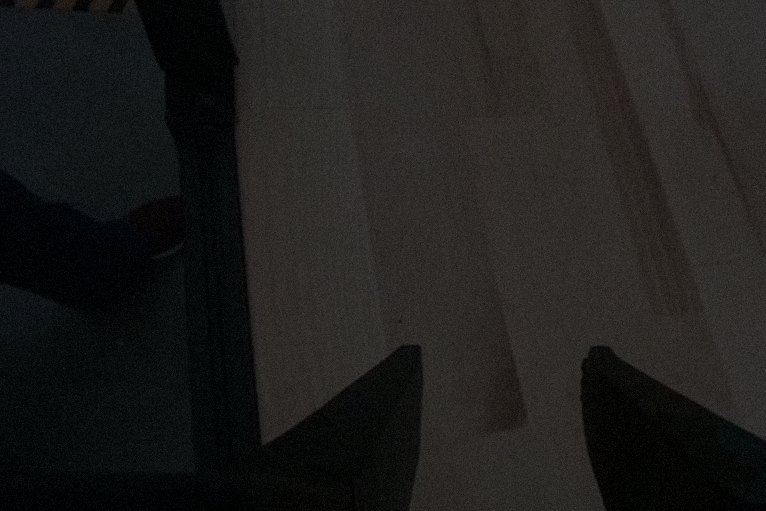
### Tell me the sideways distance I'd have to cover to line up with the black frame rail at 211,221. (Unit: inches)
Approximately 3.9 inches to the left.

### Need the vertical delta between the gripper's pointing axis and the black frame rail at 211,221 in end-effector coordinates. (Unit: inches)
Offset is 0.2 inches up.

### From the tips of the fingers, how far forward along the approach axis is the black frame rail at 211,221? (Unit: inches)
Around 3.7 inches to go.

